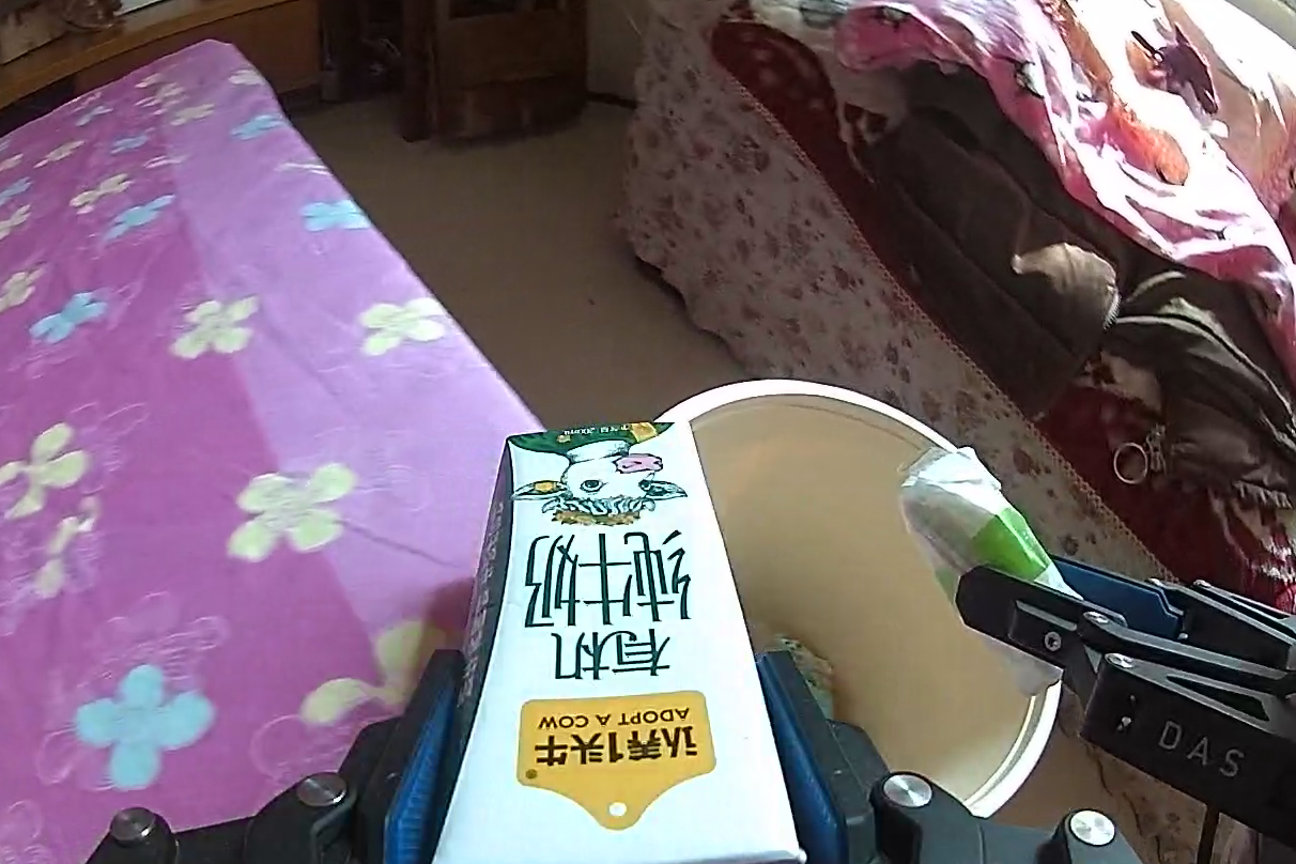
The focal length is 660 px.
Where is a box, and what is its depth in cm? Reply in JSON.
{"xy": [616, 813], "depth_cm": 7.4}
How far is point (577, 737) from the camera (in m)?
0.085
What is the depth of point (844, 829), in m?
0.067
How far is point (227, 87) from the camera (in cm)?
40.1
